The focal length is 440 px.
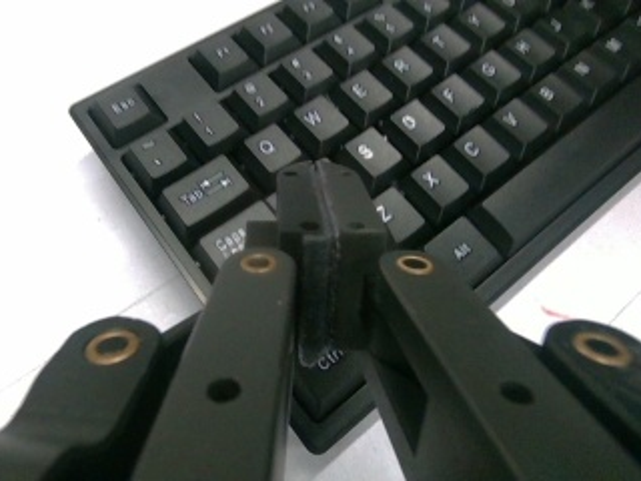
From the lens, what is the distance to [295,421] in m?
0.105

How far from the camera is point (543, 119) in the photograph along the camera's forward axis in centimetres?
14.9

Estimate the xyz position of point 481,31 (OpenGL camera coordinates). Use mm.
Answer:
(57, 75, -159)

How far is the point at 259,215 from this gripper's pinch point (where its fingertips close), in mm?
18

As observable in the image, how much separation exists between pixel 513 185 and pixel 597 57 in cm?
7.1

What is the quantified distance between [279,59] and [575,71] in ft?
0.337

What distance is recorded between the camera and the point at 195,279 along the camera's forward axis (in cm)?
11.3

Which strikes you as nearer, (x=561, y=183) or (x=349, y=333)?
(x=349, y=333)

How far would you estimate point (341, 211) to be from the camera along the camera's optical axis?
7.7 centimetres

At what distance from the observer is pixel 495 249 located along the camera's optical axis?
0.129 metres

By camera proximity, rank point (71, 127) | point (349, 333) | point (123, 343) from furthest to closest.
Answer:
1. point (71, 127)
2. point (349, 333)
3. point (123, 343)

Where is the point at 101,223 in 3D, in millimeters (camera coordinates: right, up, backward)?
(-72, 6, -136)

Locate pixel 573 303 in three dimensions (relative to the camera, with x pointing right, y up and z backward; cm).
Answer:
(7.8, -2.0, -14.1)

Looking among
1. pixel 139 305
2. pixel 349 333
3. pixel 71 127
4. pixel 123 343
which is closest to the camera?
pixel 123 343

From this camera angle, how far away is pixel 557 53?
0.163 metres

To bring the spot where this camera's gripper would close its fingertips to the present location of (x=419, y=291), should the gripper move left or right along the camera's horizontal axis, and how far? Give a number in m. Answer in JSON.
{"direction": "right", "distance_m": 0.019}

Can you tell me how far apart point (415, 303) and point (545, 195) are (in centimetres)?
9.4

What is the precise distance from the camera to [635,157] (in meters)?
0.150

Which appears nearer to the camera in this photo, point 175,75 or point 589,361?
point 589,361

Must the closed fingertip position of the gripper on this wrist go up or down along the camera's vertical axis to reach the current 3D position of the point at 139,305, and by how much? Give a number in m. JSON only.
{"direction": "down", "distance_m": 0.024}

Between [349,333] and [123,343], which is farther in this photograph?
[349,333]

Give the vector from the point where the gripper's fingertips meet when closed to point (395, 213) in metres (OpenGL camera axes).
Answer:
(0.026, 0.003, -0.018)

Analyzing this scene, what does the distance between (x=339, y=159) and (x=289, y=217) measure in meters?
0.061

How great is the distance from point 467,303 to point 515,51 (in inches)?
5.09

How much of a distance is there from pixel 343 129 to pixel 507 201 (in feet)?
0.174

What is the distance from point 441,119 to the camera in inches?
5.75

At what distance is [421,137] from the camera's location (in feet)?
0.449
